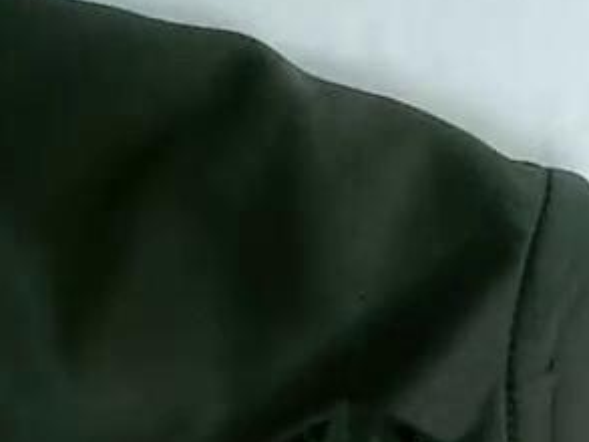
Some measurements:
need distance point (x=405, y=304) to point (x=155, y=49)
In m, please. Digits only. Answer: 0.058
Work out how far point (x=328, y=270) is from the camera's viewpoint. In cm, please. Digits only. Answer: 15.6
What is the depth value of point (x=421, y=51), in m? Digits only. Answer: 0.169
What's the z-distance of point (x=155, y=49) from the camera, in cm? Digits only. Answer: 15.5
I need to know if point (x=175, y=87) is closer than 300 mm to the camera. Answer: yes
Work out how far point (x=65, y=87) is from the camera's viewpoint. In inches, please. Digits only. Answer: 6.0
